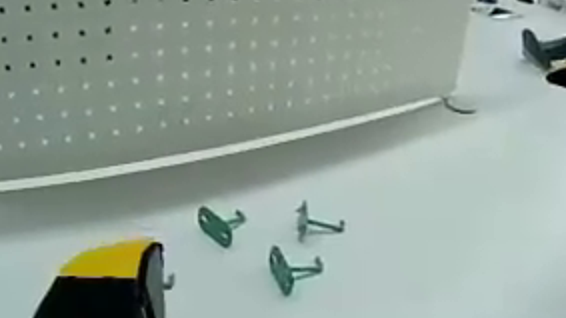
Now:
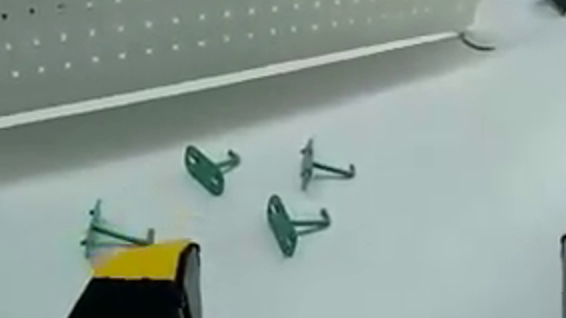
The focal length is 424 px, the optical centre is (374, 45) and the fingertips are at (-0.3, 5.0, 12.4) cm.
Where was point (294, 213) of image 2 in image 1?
[291, 261]
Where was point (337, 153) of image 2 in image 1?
[328, 211]
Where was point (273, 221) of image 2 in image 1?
[274, 268]
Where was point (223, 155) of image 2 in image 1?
[231, 214]
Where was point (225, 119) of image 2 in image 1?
[232, 183]
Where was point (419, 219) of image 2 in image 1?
[402, 266]
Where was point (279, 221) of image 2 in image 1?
[279, 268]
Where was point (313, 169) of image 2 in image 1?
[307, 225]
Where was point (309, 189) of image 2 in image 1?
[305, 241]
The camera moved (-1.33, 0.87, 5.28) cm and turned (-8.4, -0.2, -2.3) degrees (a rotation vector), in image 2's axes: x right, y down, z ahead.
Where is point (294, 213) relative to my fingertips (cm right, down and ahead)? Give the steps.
Match in image 1: (291, 261)
Lens distortion: too large to triangulate
Estimated depth ≈ 27.8 cm
Right of the camera ≈ -5.6 cm
Down from the camera ≈ 11.8 cm
Offset = (right, down, depth) - fingertips = (-5.6, 11.8, 27.8) - (-0.3, 5.0, 12.4) = (-5.3, 6.8, 15.4) cm
Between the fingers? no
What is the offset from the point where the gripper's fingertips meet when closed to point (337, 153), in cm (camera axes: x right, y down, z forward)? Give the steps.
Match in image 1: (328, 211)
Lens distortion: too large to triangulate
Estimated depth ≈ 34.7 cm
Right of the camera ≈ -3.1 cm
Down from the camera ≈ 9.0 cm
Offset = (right, down, depth) - fingertips = (-3.1, 9.0, 34.7) - (-0.3, 5.0, 12.4) = (-2.8, 4.0, 22.3) cm
Between the fingers? no
